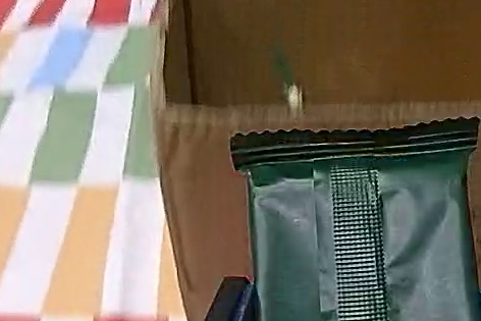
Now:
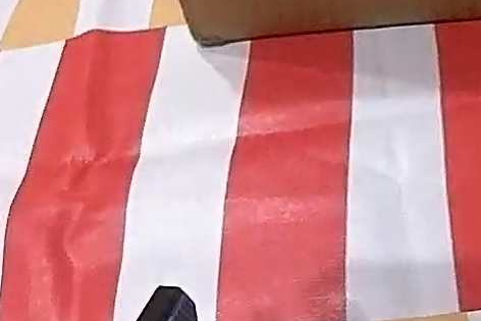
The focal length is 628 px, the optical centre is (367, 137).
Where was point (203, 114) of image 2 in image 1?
out of view
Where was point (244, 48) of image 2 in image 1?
out of view
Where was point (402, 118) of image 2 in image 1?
out of view
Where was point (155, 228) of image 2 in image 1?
out of view
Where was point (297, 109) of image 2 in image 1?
out of view
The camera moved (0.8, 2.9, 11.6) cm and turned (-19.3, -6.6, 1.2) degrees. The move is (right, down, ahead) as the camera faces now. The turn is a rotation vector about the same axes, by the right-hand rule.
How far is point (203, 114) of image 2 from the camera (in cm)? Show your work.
Same point in image 1: out of view, so can't triangulate
Depth ≈ 20.4 cm
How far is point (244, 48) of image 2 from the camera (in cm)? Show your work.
Same point in image 1: out of view, so can't triangulate
Depth ≈ 21.9 cm
